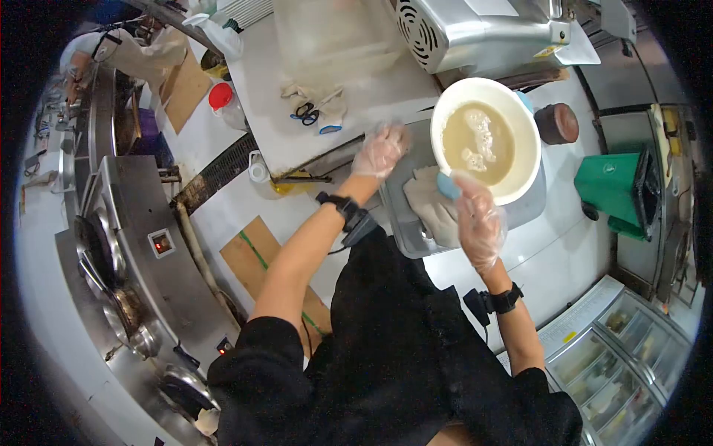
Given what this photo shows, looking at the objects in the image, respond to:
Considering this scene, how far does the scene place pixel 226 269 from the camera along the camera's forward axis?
1.369 metres

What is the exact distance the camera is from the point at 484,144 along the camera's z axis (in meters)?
0.413

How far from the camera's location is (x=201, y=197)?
50.28 inches

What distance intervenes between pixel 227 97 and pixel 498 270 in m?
1.053

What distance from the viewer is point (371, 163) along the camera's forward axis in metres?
0.390

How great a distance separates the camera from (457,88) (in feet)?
1.124

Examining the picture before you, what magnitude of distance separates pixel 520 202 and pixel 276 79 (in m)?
0.733

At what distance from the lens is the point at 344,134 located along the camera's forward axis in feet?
1.933

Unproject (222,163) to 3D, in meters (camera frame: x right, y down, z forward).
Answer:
(-0.928, -0.439, 1.262)

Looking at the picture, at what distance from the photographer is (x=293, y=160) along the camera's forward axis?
0.602 metres

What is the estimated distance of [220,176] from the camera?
126.9cm

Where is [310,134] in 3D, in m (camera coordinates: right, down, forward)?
(-0.143, -0.261, 0.573)

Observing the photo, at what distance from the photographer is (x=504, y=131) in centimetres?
40.0

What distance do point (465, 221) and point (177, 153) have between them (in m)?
1.928

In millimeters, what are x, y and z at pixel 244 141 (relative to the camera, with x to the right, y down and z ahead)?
(-758, -567, 1243)
